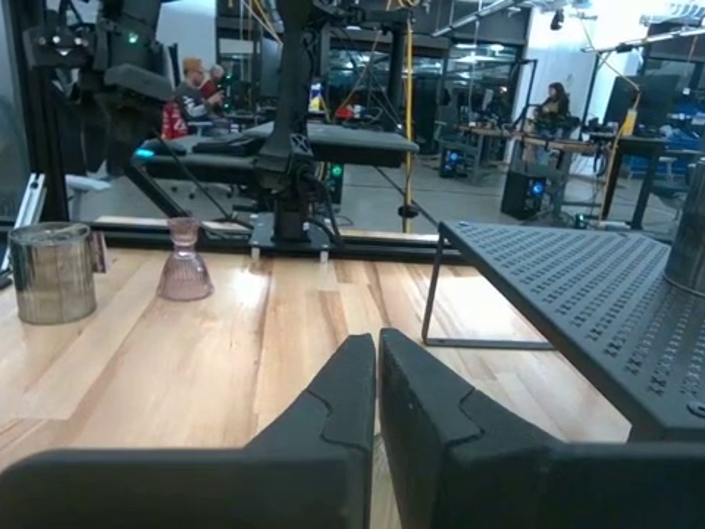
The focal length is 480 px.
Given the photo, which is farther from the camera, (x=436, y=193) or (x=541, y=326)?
(x=436, y=193)

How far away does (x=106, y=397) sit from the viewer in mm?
378

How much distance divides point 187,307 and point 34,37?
0.300m

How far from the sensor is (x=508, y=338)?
54.4cm

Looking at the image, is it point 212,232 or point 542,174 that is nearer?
point 212,232

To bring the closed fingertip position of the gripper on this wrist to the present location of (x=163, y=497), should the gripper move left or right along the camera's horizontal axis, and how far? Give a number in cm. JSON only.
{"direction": "left", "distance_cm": 2.0}

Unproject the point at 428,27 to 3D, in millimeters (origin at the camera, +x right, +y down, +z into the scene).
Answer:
(645, -2030, 4096)

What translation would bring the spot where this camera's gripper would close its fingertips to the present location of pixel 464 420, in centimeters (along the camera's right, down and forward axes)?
(0.9, 0.2, -4.4)

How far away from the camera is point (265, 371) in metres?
0.437

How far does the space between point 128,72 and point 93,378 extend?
27.5 centimetres

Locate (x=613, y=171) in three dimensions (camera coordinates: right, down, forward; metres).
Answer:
(1.621, -0.581, 3.012)

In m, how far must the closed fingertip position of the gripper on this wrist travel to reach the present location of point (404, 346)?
0.015

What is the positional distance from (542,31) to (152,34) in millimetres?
4320

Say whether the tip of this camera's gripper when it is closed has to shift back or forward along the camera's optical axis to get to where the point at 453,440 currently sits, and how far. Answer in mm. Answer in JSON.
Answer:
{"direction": "back", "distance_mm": 48}

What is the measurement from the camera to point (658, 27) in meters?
3.671

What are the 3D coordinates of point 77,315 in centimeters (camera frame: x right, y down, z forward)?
(-29.5, 5.4, 49.7)

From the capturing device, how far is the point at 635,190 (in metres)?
3.475

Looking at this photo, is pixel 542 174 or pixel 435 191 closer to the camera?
pixel 542 174

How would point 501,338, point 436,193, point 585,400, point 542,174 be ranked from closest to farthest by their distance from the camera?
point 585,400
point 501,338
point 542,174
point 436,193

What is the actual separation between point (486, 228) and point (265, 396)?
0.835 feet

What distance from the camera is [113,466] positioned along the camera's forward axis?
1.33 inches

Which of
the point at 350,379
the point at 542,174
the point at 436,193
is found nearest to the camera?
the point at 350,379

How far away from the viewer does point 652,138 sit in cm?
329.1

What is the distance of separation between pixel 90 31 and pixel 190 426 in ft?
1.230

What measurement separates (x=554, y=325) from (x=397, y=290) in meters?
0.388

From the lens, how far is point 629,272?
36.9cm

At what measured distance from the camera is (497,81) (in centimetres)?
414.7
